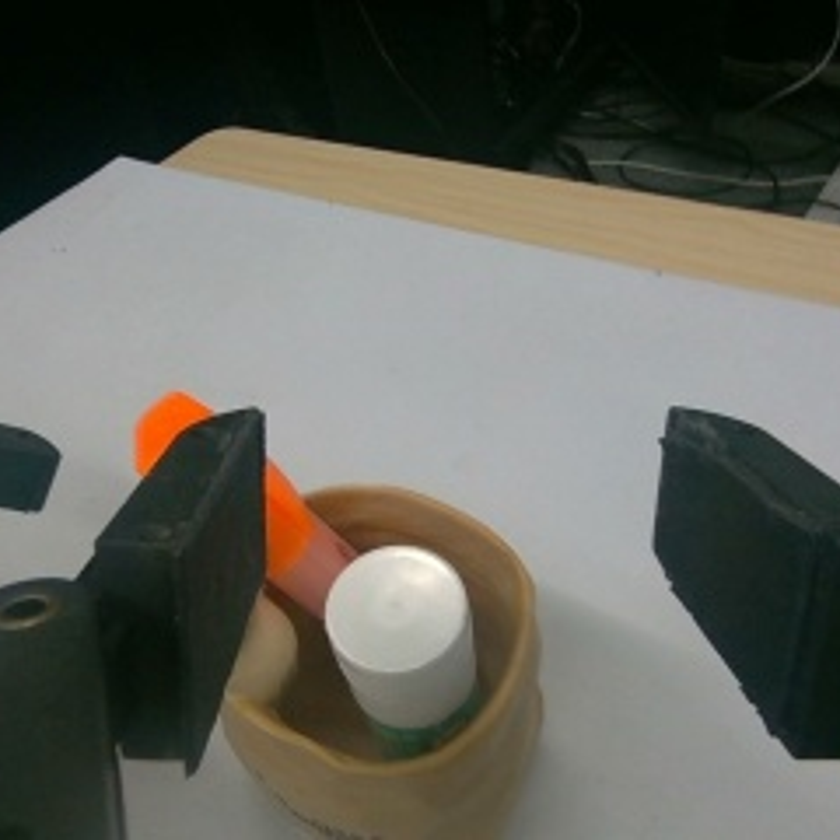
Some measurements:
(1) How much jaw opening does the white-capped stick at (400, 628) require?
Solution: 2.4 cm
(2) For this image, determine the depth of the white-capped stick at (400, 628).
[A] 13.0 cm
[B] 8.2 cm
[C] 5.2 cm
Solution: [A] 13.0 cm
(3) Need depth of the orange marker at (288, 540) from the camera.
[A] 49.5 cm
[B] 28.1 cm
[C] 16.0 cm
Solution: [C] 16.0 cm
